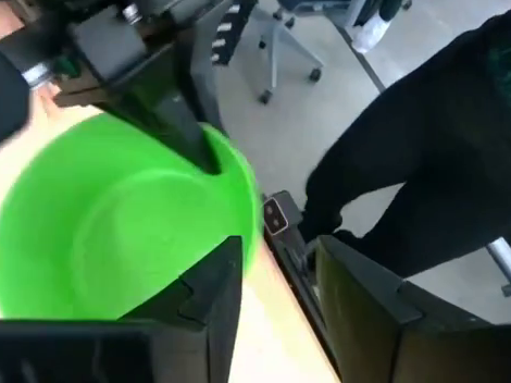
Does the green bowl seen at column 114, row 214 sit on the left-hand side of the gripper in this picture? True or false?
True.
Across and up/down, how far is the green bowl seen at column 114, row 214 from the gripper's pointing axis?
3.5 in left and 1.1 in down.
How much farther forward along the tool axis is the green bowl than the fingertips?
Approximately 3.6 in.
